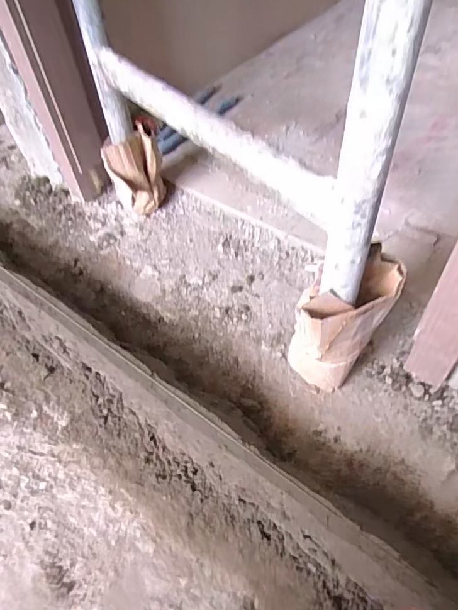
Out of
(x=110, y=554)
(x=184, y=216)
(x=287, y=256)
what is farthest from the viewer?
(x=184, y=216)

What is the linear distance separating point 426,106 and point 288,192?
923mm

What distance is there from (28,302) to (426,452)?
2.323ft

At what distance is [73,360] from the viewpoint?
29.40 inches

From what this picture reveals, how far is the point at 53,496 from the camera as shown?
0.645 metres

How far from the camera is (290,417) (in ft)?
2.275

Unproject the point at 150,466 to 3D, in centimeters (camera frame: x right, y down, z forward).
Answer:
(-11.8, 24.1, 65.8)

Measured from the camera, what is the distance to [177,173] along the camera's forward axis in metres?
1.079

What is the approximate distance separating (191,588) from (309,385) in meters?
0.334

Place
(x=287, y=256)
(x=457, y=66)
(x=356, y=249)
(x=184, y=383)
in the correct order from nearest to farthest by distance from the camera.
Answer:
(x=356, y=249)
(x=184, y=383)
(x=287, y=256)
(x=457, y=66)

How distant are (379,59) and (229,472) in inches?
20.02

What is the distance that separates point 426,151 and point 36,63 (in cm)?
88.2

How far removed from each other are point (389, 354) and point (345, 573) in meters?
0.347

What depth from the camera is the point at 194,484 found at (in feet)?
2.072

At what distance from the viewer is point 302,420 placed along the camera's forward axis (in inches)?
27.08

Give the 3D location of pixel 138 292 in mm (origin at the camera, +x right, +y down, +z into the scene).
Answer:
(-181, -26, 883)

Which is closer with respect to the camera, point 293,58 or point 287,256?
point 287,256

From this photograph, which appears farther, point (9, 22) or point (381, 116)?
point (9, 22)

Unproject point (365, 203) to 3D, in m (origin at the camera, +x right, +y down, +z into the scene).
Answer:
(0.138, -0.103, 0.446)

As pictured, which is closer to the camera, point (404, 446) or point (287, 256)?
point (404, 446)

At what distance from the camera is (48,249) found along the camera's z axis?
0.974 meters

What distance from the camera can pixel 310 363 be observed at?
67.5 cm

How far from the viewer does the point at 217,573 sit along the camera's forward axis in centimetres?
56.7
